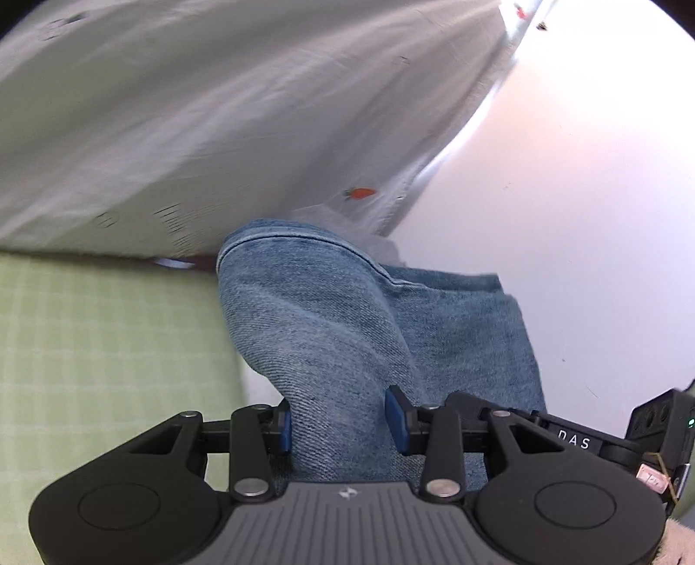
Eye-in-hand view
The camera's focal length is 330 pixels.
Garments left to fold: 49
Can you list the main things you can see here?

I can see a black gripper, a piece of blue denim-like fabric, a pale green checked surface, a whitish plastic-like sheet and a plain pale surface on the right.

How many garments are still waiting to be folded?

There are 49 garments left to fold.

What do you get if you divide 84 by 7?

It's 12.

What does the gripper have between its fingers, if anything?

The gripper has a piece of blue denim-like fabric between its fingers.

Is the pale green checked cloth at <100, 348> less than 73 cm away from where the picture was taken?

Yep.

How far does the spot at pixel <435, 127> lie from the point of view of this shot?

52.6 cm.

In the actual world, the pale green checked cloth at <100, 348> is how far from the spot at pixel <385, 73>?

55.4 cm.

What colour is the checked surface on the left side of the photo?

The checked surface on the left is pale green.

